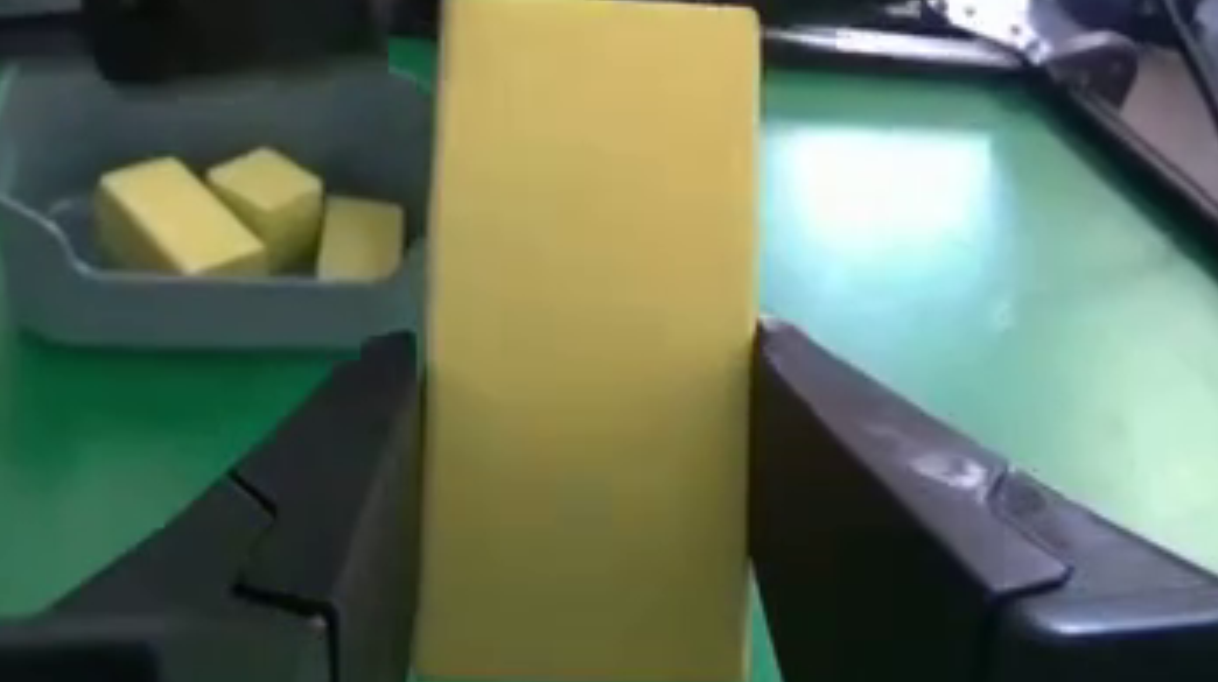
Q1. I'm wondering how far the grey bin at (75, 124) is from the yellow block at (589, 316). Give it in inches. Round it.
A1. 13 inches.

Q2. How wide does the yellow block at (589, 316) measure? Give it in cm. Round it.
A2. 3 centimetres.

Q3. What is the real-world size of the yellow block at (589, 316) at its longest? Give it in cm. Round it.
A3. 6 centimetres.

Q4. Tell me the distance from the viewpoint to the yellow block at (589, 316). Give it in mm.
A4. 98 millimetres.

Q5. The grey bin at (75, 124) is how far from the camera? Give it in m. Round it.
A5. 0.40 metres.

